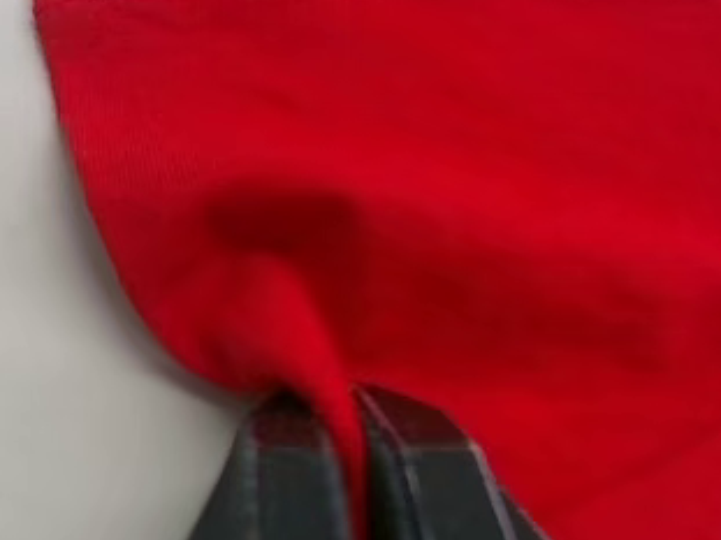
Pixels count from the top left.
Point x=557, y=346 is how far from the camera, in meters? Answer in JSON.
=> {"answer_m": 0.102}
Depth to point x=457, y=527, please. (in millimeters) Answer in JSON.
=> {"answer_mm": 66}
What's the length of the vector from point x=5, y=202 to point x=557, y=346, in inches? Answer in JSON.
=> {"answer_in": 2.7}
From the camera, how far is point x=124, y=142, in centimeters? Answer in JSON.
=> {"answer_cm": 10.6}
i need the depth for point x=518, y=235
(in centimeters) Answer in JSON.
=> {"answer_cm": 10.5}
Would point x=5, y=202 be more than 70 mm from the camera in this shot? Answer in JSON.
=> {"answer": true}
